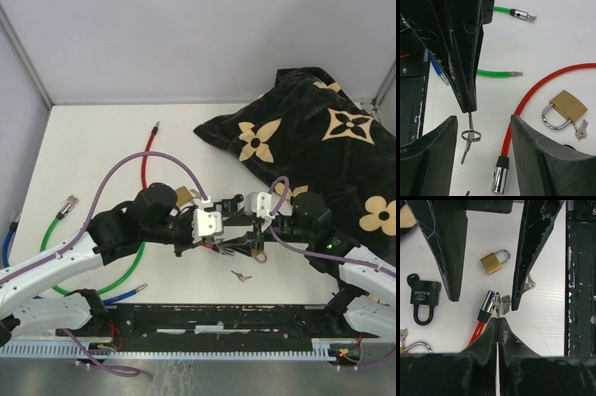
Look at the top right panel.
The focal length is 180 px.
**Question:** Please say distance from gripper finger tip until the larger brass padlock at pixel <567, 105>. Answer in a sentence.
**Answer:** That's about 11.5 inches.

